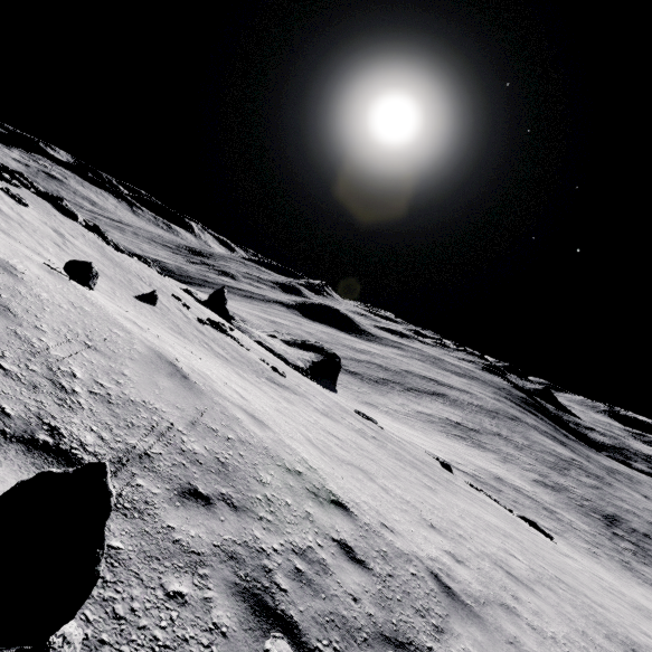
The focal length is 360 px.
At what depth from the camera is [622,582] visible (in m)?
21.1

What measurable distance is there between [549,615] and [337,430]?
768 centimetres

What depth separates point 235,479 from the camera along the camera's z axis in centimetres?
451

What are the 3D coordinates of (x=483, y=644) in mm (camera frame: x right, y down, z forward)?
(2329, 4710, 5058)

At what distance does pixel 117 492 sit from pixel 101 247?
1607cm

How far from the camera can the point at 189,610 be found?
2.68m

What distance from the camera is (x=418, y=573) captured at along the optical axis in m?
5.67

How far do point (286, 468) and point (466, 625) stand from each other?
11.9 feet

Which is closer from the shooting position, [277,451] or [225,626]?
[225,626]

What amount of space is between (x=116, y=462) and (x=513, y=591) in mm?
8951

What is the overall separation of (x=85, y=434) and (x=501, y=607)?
783 centimetres

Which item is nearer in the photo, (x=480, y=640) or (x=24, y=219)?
(x=480, y=640)

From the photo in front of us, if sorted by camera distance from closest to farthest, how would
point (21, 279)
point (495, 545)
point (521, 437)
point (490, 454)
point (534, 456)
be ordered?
point (21, 279) < point (495, 545) < point (490, 454) < point (534, 456) < point (521, 437)

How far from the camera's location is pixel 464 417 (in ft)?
223

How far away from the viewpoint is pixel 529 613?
713 centimetres

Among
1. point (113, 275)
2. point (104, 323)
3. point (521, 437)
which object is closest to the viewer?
point (104, 323)

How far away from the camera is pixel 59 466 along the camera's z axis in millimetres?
2973

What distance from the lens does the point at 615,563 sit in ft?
84.1

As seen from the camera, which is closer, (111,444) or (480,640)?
(111,444)

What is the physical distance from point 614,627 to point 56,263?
17616mm

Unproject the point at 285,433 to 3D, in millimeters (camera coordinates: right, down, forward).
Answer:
(-848, 2339, 7660)

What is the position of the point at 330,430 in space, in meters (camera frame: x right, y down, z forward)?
(0.18, 3.69, 12.40)

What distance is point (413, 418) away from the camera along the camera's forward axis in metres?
54.0
